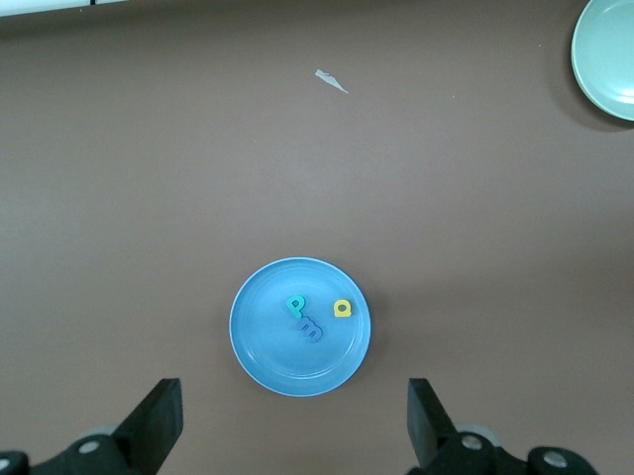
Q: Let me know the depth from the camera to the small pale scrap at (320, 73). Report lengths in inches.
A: 21.5 in or so.
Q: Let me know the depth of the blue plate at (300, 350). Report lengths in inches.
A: 21.8 in or so.
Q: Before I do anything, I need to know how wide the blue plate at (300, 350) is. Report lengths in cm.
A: About 19.6 cm.
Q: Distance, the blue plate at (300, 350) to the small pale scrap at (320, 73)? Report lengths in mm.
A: About 399 mm.
